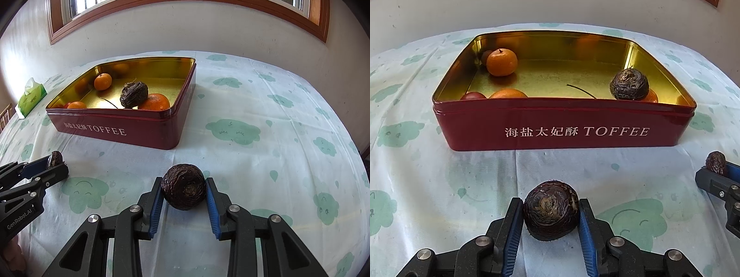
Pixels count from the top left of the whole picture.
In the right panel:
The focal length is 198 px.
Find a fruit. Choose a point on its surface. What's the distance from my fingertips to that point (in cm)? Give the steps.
Where the fingertips would meet: at (549, 203), depth ≈ 13.1 cm
Fruit: at (551, 214), depth ≈ 10.2 cm
Forward = object depth - fingertip depth = 10.2 - 13.1 = -2.9 cm
Right of the fingertips ≈ 0.2 cm
Down from the fingertips ≈ -0.1 cm
Distance = √(forward² + right² + down²) = √((-2.9)² + 0.2² + (-0.1)²) = 2.9 cm
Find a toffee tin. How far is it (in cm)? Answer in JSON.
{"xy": [564, 127], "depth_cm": 14.9}
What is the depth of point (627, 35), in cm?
41.8
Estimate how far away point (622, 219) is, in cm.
12.9
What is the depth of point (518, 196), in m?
0.138
